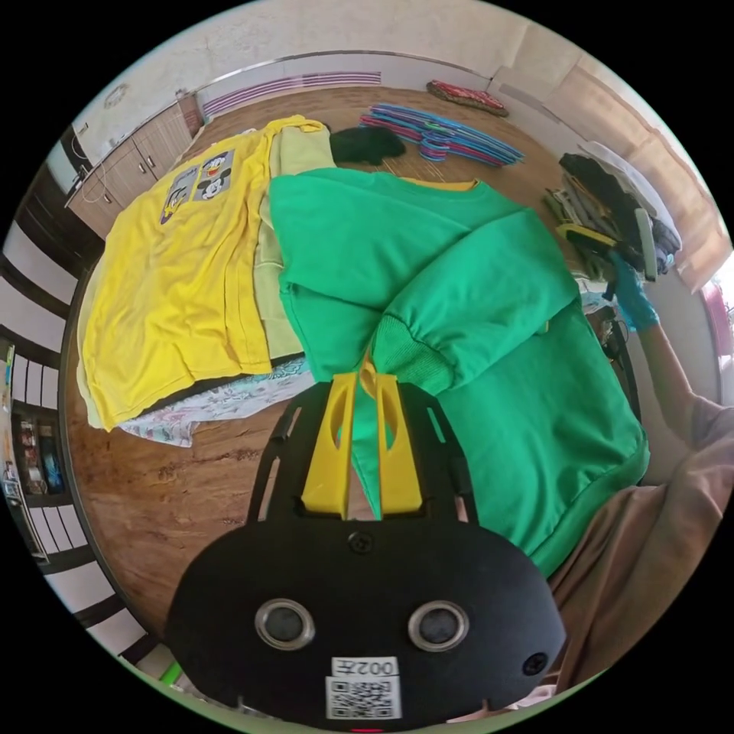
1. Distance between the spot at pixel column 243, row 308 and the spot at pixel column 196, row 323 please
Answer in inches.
Around 2.5 in.
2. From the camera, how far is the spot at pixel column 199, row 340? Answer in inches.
Its depth is about 8.5 in.
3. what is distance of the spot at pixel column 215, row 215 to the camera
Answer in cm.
Somewhere near 25.0 cm.
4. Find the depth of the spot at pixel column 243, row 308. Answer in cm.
About 22.4 cm from the camera.
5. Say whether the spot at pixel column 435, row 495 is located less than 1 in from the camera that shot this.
No.
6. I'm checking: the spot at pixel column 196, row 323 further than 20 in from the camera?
No.
